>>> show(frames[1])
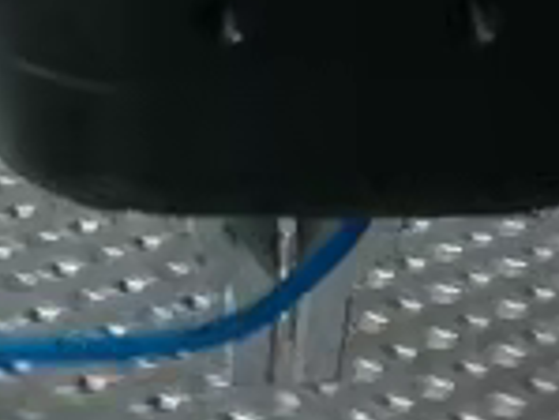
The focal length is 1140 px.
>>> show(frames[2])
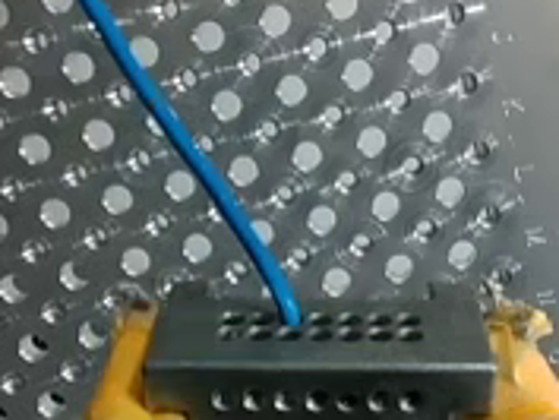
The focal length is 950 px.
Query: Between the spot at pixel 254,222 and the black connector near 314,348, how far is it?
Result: roughly 7.6 inches
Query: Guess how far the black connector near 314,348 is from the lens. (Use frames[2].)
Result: roughly 4.7 inches
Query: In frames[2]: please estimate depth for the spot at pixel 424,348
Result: roughly 4.7 inches
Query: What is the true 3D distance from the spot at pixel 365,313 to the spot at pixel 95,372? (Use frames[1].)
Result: roughly 3.3 inches
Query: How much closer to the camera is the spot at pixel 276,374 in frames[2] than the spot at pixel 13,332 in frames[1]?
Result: 7.3 inches
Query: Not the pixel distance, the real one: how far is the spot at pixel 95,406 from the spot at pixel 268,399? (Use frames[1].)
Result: roughly 1.8 inches
